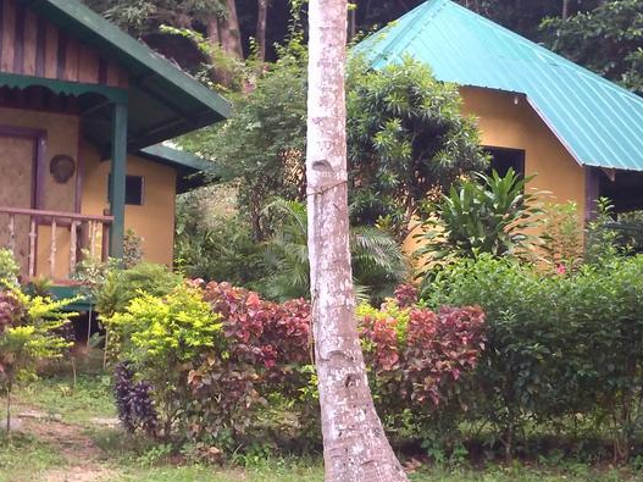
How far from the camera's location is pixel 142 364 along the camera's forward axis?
869cm

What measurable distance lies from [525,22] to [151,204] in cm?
1575

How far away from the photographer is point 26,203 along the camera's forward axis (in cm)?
1508

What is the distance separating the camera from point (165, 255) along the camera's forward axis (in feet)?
57.4

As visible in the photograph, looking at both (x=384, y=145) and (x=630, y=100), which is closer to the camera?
(x=384, y=145)

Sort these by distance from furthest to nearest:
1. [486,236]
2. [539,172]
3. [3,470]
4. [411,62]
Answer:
[539,172]
[411,62]
[486,236]
[3,470]

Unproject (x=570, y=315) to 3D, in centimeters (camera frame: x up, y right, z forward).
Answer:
(-59, 197, 885)

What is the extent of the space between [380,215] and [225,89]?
6847mm

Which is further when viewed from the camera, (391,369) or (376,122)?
(376,122)

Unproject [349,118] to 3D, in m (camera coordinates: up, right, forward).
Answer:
(1.55, 0.36, 14.39)

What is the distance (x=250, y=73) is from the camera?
17.8 metres

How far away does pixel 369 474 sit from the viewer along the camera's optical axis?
641cm

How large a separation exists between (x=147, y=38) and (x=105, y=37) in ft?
45.3

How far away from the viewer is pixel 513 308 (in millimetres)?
8986

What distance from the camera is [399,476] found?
256 inches

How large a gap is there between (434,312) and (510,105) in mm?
8924

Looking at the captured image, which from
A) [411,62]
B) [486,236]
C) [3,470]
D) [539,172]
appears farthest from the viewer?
[539,172]

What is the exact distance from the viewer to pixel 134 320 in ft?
29.0

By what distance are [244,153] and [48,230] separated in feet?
8.96

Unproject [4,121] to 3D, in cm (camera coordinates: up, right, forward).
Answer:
(156, -414, 1488)

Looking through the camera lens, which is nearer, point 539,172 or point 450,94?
point 450,94

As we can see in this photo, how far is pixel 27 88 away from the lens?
14528 mm

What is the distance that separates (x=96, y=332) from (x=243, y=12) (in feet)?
57.9
